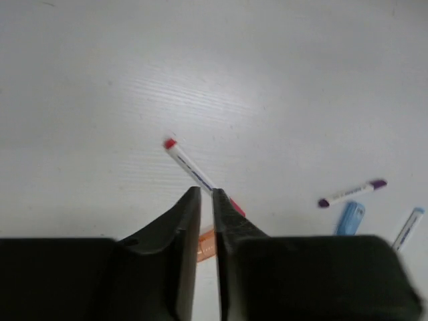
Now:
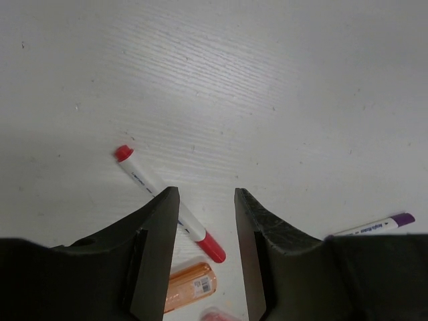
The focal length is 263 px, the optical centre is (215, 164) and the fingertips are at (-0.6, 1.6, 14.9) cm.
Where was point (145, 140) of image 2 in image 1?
[182, 135]
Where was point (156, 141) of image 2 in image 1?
[189, 135]
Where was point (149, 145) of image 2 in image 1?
[185, 138]
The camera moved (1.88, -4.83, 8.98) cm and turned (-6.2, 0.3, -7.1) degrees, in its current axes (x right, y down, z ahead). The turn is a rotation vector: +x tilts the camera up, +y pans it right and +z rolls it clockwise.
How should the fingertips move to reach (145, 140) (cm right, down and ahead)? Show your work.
Same point in image 1: (182, 135)
Lens distortion: small
Without the rotation = (182, 135) rotated by (6.2, -0.3, 7.1) degrees = (186, 102)
Parallax in x = 186 − 145 = 41 px
Pixels from centre = 186 − 215 = -29 px
Depth = (focal length × move right − pixels from centre × move ahead) ÷ parallax = (263 × 1.88 − (-29) × 8.98) ÷ 41 = (494.44 − (-260.42)) ÷ 41 = 754.86 ÷ 41 = 18.4 cm
Right of the camera = (x − centre x) × depth ÷ focal length = (145 − 215) × 18.4 ÷ 263 = -4.9 cm
Down from the camera = (y − centre y) × depth ÷ focal length = (140 − 164) × 18.4 ÷ 263 = -1.7 cm
Offset = (right, down, depth) − fingertips = (-4.9, -1.7, 18.4) − (-0.6, 1.6, 14.9) = (-4.3, -3.3, 3.5) cm
Between the fingers? no
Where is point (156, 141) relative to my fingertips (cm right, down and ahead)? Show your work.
Same point in image 1: (189, 135)
Lens distortion: small
Without the rotation = (189, 135) rotated by (6.2, -0.3, 7.1) degrees = (193, 103)
Parallax in y = 103 − 141 = -38 px
Pixels from centre = 103 − 164 = -61 px
Depth = (focal length × move down − pixels from centre × move ahead) ÷ parallax = (263 × (-4.83) − (-61) × 8.98) ÷ (-38) = (-1270.29 − (-547.78)) ÷ (-38) = -722.51 ÷ (-38) = 19.0 cm
Right of the camera = (x − centre x) × depth ÷ focal length = (156 − 215) × 19.0 ÷ 263 = -4.3 cm
Down from the camera = (y − centre y) × depth ÷ focal length = (141 − 164) × 19.0 ÷ 263 = -1.7 cm
Offset = (right, down, depth) − fingertips = (-4.3, -1.7, 19.0) − (-0.6, 1.6, 14.9) = (-3.7, -3.3, 4.1) cm
Between the fingers? no
